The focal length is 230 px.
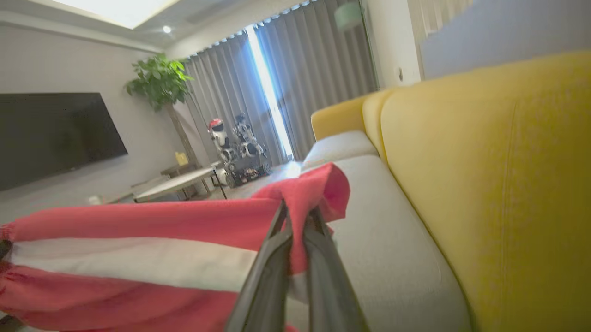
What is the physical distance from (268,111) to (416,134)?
338.0cm

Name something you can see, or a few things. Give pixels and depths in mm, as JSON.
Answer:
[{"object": "wall-mounted television", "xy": [56, 134], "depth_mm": 1983}, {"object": "low table", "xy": [177, 181], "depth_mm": 2185}, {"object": "long sofa", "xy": [485, 162], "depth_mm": 326}, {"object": "leafy potted plant", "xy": [159, 80], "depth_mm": 2948}]

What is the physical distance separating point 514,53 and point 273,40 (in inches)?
136.18

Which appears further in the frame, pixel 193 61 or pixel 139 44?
pixel 193 61

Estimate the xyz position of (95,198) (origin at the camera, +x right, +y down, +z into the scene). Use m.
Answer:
(-1.869, 0.125, 2.065)

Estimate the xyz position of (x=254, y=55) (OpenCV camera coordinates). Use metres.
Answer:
(-0.646, -2.012, 3.507)

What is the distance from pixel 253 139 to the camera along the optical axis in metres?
3.460

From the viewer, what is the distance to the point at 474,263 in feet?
1.306

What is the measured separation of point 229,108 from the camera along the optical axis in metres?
3.836

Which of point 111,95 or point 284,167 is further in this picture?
point 284,167

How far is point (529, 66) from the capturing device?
1.094ft

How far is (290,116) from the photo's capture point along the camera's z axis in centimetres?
368.5

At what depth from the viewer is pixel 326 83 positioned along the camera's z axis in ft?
11.242

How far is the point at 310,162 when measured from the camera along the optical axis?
173.5 cm

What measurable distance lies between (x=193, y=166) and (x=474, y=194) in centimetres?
323.7

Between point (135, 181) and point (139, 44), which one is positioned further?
point (139, 44)

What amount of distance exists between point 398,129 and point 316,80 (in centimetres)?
292.6

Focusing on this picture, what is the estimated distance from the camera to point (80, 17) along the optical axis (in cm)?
231.4
